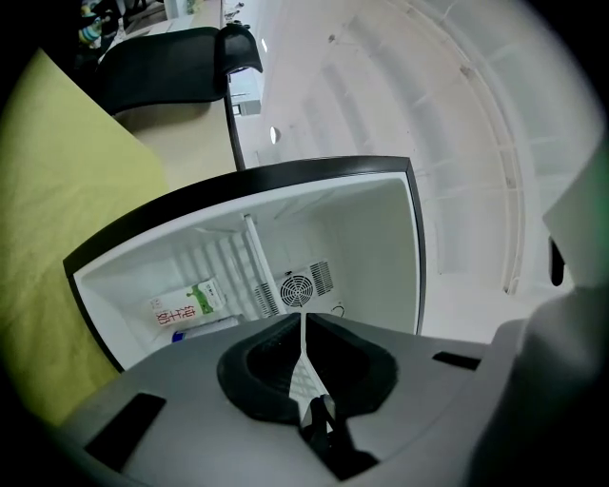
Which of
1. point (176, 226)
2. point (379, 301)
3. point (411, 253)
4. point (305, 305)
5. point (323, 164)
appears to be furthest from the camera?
point (305, 305)

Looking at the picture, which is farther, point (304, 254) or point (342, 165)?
point (304, 254)

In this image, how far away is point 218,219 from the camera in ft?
0.357

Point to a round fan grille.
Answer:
(296, 287)

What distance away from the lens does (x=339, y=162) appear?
0.124 meters

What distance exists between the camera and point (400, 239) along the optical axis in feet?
0.647

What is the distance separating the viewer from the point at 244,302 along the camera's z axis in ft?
1.000

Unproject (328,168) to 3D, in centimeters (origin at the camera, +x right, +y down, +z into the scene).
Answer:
(2.1, -6.7, 12.1)

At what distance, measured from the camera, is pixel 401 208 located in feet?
0.591

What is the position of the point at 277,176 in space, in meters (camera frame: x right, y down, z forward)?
(-0.023, -0.053, 0.107)

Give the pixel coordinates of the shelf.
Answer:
[258,262]

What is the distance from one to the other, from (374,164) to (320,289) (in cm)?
31.1

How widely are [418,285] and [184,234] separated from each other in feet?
1.035

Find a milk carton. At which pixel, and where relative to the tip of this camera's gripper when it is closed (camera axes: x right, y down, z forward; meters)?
(186,303), offset (-0.182, 0.037, 0.056)

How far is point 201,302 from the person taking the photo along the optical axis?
173mm

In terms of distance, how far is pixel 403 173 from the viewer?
0.525 ft

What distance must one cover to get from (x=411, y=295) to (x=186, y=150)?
0.738 meters

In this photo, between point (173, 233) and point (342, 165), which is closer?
point (173, 233)

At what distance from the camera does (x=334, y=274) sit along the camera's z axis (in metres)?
0.375

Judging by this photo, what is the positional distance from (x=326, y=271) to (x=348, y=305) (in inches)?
5.16
